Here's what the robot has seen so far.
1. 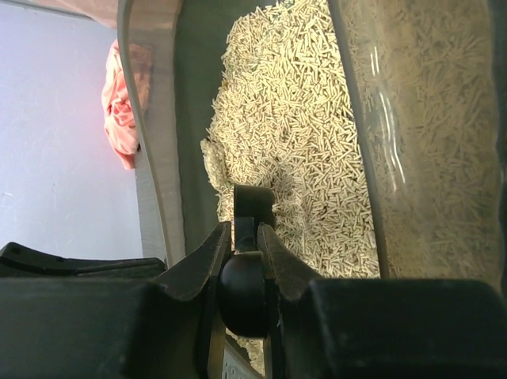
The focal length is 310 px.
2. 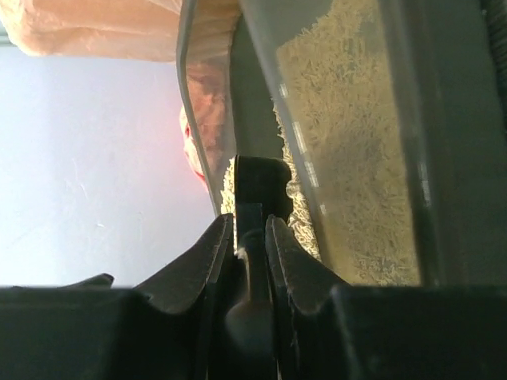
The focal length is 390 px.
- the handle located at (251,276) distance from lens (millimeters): 102
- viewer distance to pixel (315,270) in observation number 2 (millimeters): 91
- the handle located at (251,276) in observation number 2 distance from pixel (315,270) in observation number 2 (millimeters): 19
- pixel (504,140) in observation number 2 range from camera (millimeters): 156
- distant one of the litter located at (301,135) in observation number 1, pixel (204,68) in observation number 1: pixel (204,68) in observation number 1
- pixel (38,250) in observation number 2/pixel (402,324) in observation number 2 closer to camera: pixel (402,324) in observation number 2
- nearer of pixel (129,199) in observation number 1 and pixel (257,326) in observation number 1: pixel (257,326) in observation number 1
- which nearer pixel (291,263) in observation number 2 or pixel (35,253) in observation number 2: pixel (291,263) in observation number 2
